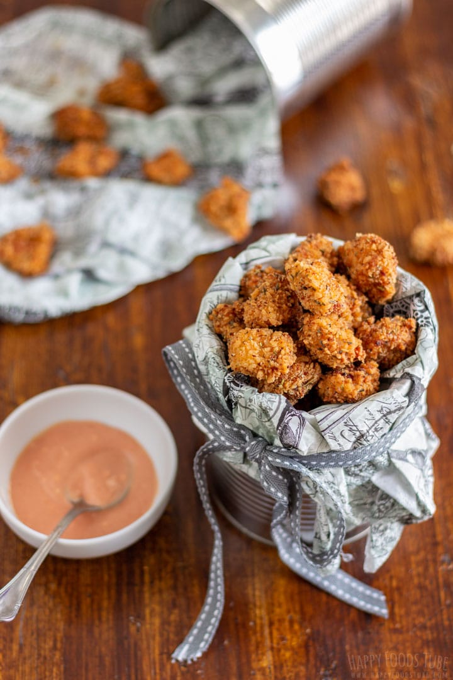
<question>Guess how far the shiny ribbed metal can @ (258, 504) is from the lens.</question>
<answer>Approximately 0.517 metres.</answer>
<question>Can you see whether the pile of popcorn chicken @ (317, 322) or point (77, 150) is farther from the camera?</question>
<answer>Probably point (77, 150).</answer>
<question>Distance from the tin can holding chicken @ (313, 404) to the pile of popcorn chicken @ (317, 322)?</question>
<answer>~0.043 metres</answer>
